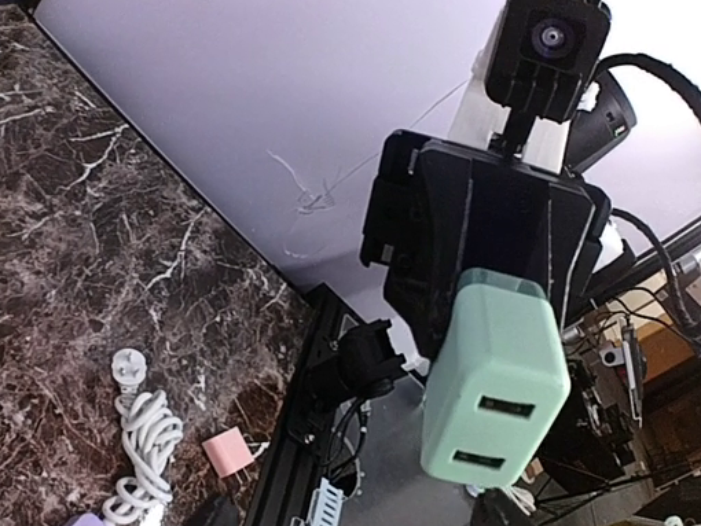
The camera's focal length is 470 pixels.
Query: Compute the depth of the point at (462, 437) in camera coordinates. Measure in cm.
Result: Roughly 10.0 centimetres
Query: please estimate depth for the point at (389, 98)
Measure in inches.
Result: Roughly 24.8 inches
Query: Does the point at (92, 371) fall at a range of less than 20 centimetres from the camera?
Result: No
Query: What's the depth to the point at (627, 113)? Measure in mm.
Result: Roughly 217 millimetres
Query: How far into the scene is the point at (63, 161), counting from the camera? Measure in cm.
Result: Roughly 49.2 centimetres
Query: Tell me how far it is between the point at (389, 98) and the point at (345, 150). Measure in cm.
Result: Roughly 10.2 centimetres
